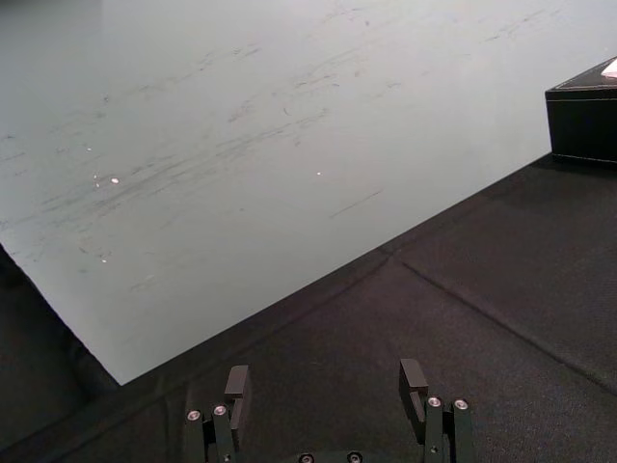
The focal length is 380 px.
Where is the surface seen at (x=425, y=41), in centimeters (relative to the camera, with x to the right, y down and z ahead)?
(20.5, -34.2, 68.3)

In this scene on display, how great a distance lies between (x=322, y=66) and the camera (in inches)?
25.29

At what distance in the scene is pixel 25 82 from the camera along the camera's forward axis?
1.798 feet

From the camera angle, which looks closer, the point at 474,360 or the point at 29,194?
the point at 474,360

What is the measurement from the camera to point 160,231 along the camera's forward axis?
2.091ft

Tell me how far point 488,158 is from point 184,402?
726 mm

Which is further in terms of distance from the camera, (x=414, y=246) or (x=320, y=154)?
(x=320, y=154)

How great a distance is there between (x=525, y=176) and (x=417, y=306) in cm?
29.3

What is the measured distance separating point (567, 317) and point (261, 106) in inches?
20.30

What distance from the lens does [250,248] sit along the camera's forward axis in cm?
69.3

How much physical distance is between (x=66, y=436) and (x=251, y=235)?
382mm

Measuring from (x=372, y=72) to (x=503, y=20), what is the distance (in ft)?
0.942

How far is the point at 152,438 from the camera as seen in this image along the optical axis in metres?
0.412

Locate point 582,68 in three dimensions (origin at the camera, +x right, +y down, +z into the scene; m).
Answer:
(0.577, -0.349, 0.806)

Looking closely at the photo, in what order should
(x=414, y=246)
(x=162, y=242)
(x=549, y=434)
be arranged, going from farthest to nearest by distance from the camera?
(x=162, y=242) → (x=414, y=246) → (x=549, y=434)

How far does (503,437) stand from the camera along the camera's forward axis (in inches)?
9.57

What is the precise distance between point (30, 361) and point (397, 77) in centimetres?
75.1

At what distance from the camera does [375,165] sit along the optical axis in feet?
2.370

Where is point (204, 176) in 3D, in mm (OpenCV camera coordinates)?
(-177, -92, 633)

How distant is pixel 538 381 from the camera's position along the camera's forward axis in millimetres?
267

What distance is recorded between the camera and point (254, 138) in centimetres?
64.0

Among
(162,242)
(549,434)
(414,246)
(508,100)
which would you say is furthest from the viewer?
(508,100)
